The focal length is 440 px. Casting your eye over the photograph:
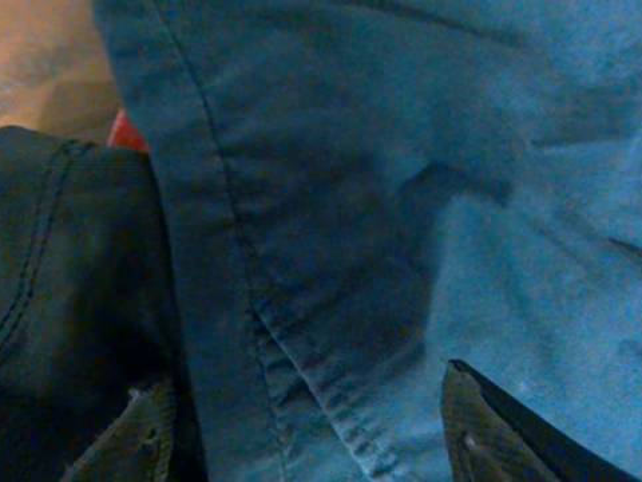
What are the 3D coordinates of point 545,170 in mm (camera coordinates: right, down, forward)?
(81, -26, 160)

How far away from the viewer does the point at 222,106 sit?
11.9cm

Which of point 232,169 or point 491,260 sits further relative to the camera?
point 491,260

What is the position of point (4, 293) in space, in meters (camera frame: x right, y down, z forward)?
(-0.075, 0.012, 0.099)

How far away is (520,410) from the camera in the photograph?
7.2 cm

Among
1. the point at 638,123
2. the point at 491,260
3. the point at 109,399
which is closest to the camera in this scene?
the point at 109,399

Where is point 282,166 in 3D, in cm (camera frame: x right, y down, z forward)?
(-1.1, -2.2, 12.9)

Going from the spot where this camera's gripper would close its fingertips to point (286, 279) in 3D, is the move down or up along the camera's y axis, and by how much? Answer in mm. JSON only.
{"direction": "up", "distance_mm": 24}

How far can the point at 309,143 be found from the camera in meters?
0.133

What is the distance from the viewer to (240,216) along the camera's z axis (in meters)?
0.122

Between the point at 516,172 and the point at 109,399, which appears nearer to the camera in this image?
the point at 109,399

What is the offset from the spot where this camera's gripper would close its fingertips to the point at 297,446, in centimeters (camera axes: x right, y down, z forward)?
(-0.3, 2.2, 2.4)

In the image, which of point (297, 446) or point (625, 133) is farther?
point (625, 133)

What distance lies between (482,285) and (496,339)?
19 mm

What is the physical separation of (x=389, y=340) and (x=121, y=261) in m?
0.080

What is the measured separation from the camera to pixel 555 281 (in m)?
0.159

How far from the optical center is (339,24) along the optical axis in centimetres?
13.4

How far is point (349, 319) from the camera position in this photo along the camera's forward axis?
0.427 ft

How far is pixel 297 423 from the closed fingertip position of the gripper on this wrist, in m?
0.030

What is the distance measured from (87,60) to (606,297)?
0.610 feet

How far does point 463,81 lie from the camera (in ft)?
0.486

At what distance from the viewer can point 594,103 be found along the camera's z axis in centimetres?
16.6

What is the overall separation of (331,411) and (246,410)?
0.025 metres

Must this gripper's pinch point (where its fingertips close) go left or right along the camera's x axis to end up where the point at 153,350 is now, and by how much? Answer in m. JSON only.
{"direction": "left", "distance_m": 0.038}

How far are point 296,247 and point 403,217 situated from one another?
0.037 meters

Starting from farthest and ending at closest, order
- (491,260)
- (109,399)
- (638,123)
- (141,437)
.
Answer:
(638,123)
(491,260)
(109,399)
(141,437)

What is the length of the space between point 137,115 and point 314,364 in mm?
82
